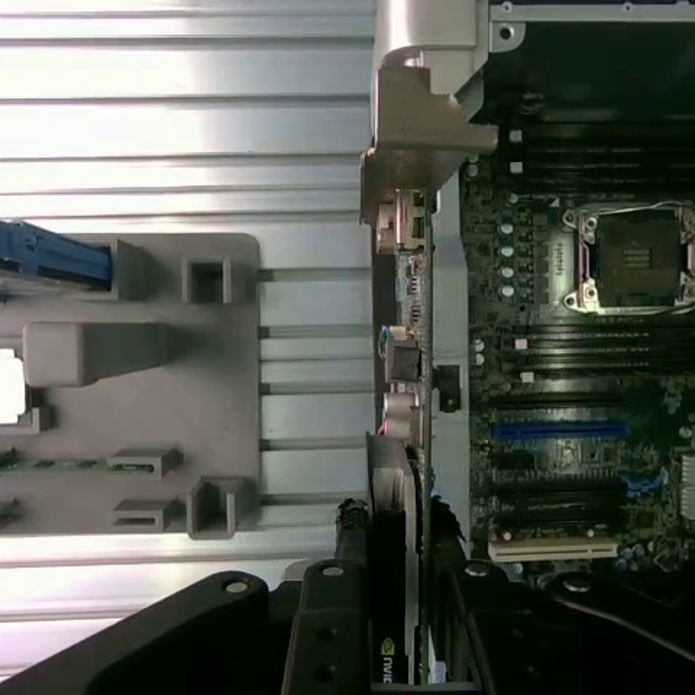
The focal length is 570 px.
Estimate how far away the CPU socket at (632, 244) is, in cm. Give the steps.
Actual size ≈ 7.3 cm
Endpoints: (632, 204), (632, 313)
Size in pixels = 313 - 204 = 109 px
Distance = focal length * actual size / size in pixels = 570 * 7.3 / 109 = 38.2 cm
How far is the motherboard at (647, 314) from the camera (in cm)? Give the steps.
Actual size ≈ 30.6 cm
Endpoints: (647, 123), (647, 568)
Size in pixels = 568 - 123 = 445 px
Distance = focal length * actual size / size in pixels = 570 * 30.6 / 445 = 39.2 cm
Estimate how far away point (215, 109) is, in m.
0.391
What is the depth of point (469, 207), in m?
0.381
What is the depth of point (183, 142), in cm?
39.2
